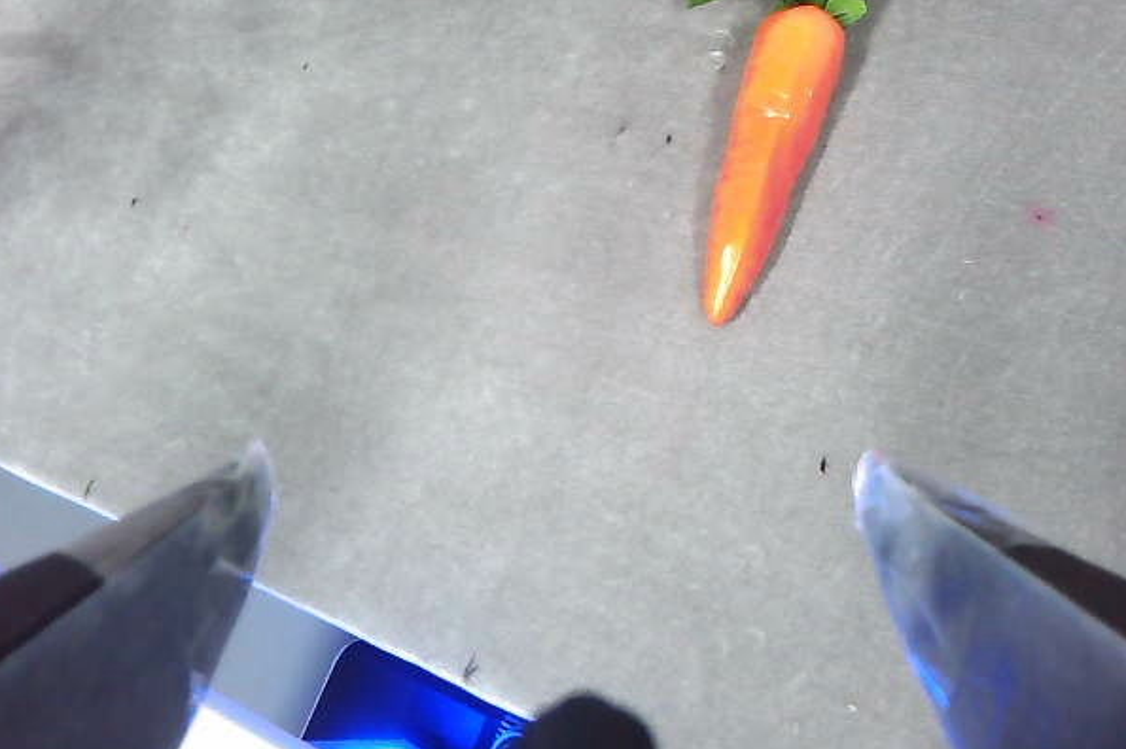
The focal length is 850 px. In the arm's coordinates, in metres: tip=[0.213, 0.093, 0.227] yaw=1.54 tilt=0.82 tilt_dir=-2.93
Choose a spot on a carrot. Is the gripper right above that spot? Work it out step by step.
Carrot: at (769, 152)
Where the gripper would land: (699, 602)
Gap right in the picture ≈ 0.040 m
Gap up in the picture ≈ 0.171 m
Picture right, in the arm's axes = (cos(yaw), sin(yaw)) = (cos(1.54), sin(1.54)) = (0.031, 1.000)
Picture up, in the arm's axes = (-sin(yaw), cos(yaw)) = (-1.000, 0.031)
Move = gap right × picture right + gap up × picture up = 0.040 × (0.031, 1.000) + 0.171 × (-1.000, 0.031) = (-0.170, 0.045) m
Goal = tip + move = (0.213, 0.093) + (-0.170, 0.045) = (0.043, 0.138) m
Distance to move = √((-0.170)² + 0.045²) = 0.176 m
Lined up (within 0.02 m)? 0.176 ≥ 0.02, so no
